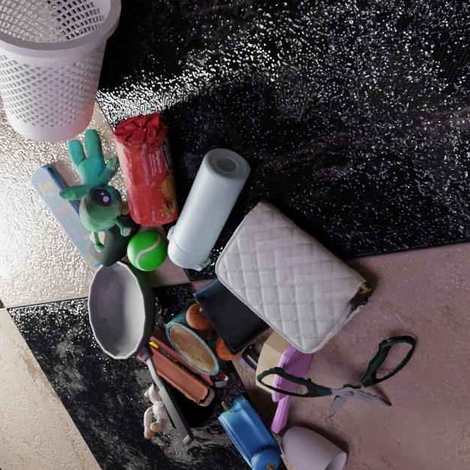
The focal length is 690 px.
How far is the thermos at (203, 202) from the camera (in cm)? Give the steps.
Opposite edges: (232, 150), (179, 267)
Physical span across the line of sight ≈ 18.5 cm
Apparent span = √((232 − 179)² + (267 − 150)²) = 128 px
Distance from the camera = focal length × physical span ÷ apparent span = 690 × 18.5 ÷ 128 = 99.7 cm
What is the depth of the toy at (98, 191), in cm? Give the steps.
Opposite edges: (69, 142), (130, 233)
Physical span across the line of sight ≈ 17.6 cm
Apparent span = √((130 − 69)² + (233 − 142)²) = 110 px
Distance from the camera = focal length × physical span ÷ apparent span = 690 × 17.6 ÷ 110 = 110.4 cm
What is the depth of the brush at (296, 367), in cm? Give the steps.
Opposite edges: (295, 347), (272, 431)
Physical span across the line of sight ≈ 13.4 cm
Apparent span = √((295 − 272)² + (431 − 347)²) = 87 px
Distance from the camera = focal length × physical span ÷ apparent span = 690 × 13.4 ÷ 87 = 106.3 cm
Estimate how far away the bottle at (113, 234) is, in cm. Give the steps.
Opposite edges: (89, 265), (134, 221)
Physical span across the line of sight ≈ 10.6 cm
Apparent span = √((134 − 89)² + (265 − 221)²) = 63 px
Distance from the camera = focal length × physical span ÷ apparent span = 690 × 10.6 ÷ 63 = 116.1 cm
